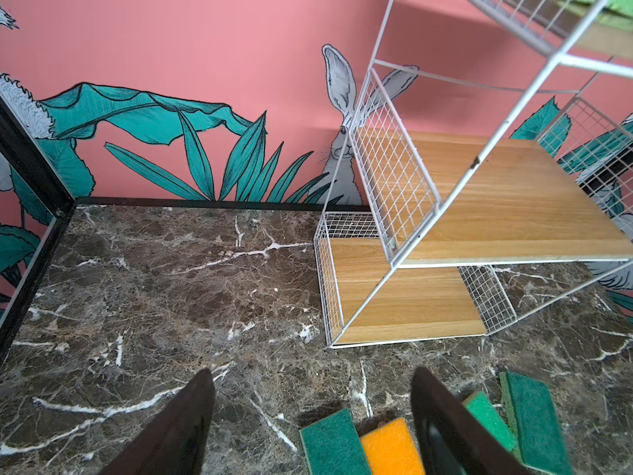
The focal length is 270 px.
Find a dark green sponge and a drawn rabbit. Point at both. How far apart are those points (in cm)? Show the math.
Dark green sponge: at (332, 446), depth ≈ 33.8 cm
Drawn rabbit: at (340, 81), depth ≈ 42.9 cm
Difference across the image ≈ 48.0 cm
Depth difference = 42.9 - 33.8 = 9.1 cm
Straight-line distance = sqrt(difference across the image^2 + depth difference^2) = sqrt(48.0^2 + 9.1^2) = 48.9 cm
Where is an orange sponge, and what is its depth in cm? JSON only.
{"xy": [390, 451], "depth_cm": 34.8}
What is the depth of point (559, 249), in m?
0.278
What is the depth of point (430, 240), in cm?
25.6
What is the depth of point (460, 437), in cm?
6.5
